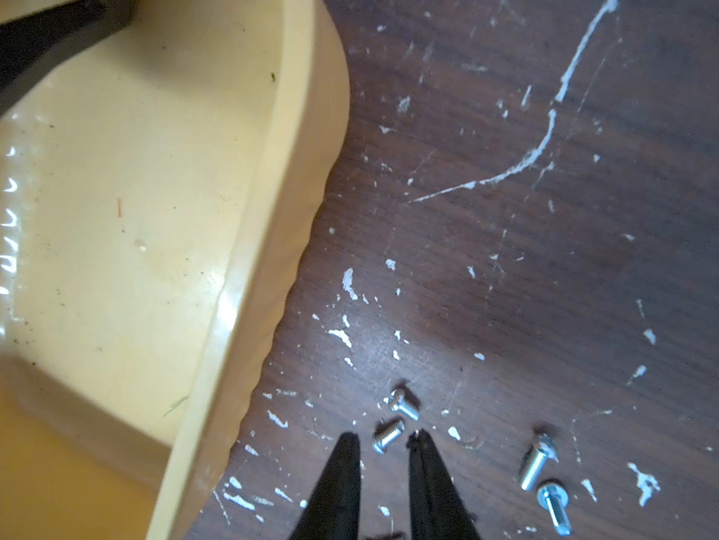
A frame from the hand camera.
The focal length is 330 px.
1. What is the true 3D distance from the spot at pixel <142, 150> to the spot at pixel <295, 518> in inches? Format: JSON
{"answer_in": 7}
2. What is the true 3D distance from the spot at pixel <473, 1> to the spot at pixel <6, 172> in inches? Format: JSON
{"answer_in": 8}
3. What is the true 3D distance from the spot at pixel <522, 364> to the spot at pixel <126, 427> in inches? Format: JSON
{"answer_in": 8}
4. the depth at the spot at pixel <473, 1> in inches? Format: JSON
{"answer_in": 4}
